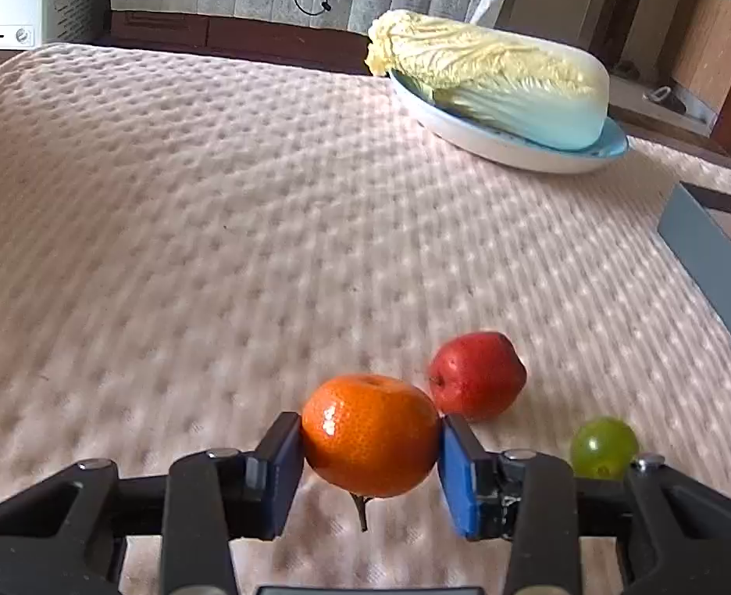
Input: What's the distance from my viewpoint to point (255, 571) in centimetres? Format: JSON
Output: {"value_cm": 15.5}
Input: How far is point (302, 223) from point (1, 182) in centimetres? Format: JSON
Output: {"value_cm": 17.4}
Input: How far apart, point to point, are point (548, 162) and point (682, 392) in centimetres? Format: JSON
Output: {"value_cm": 19.7}
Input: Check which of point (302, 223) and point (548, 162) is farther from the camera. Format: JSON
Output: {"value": "point (548, 162)"}
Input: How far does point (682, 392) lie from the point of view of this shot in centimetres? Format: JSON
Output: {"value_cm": 25.3}
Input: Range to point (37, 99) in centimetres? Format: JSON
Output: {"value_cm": 36.2}
